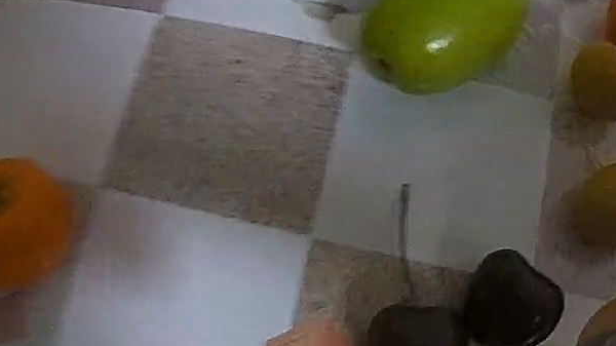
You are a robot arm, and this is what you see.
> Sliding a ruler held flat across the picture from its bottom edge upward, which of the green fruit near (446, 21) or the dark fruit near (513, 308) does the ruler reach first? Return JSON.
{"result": "the dark fruit"}
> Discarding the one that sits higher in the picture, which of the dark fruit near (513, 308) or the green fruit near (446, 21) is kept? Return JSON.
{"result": "the dark fruit"}
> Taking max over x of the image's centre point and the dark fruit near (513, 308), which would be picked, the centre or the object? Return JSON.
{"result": "the object"}
